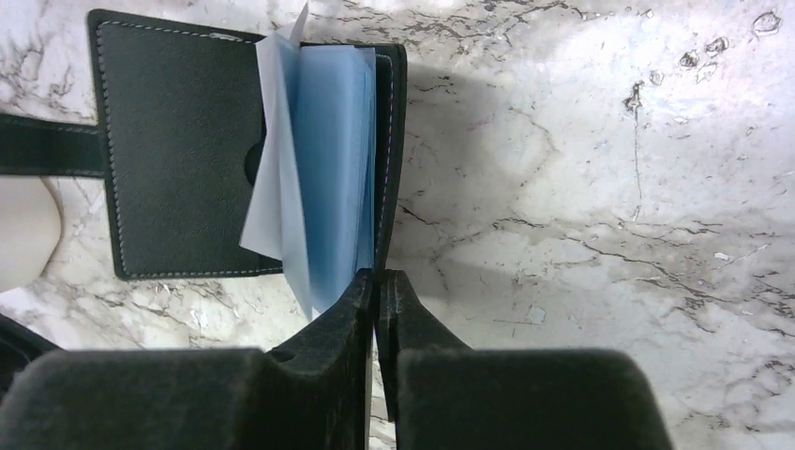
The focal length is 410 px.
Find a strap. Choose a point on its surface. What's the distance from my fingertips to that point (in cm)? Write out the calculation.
Where the fingertips would meet: pixel (381, 277), depth ≈ 14.9 cm
Strap: pixel (48, 149), depth ≈ 14.1 cm
Forward = object depth - fingertip depth = 14.1 - 14.9 = -0.8 cm
Right of the fingertips ≈ -11.7 cm
Down from the fingertips ≈ -4.6 cm
Straight-line distance = sqrt(forward^2 + right^2 + down^2) = sqrt((-0.8)^2 + (-11.7)^2 + (-4.6)^2) = 12.6 cm
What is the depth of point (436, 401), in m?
0.031
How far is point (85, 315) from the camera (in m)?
0.292
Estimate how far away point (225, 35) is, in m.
0.149
